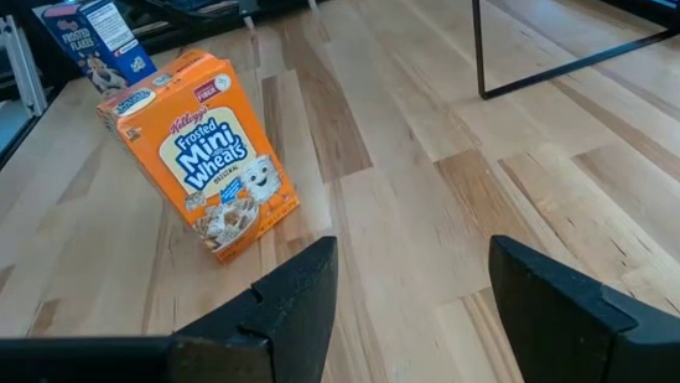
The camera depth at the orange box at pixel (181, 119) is 230 millimeters.
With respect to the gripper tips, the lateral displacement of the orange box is 126 millimeters left.
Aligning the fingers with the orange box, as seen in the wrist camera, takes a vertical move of 9 millimeters up.
